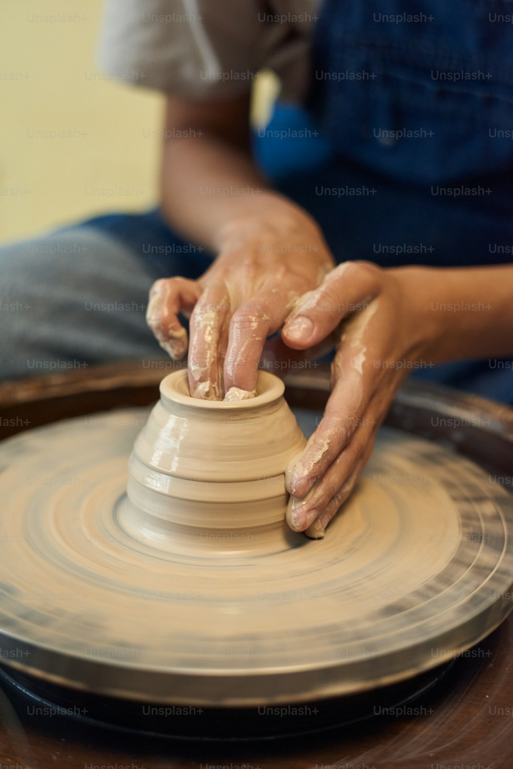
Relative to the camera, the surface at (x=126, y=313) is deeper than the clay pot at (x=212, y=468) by 0.44 m.
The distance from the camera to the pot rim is 0.88 m.
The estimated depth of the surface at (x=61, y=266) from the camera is 1.25 m.
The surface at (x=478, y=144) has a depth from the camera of 1.26 m.
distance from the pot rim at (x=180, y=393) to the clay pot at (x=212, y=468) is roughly 0.07 m
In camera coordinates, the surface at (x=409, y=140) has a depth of 1.31 m.
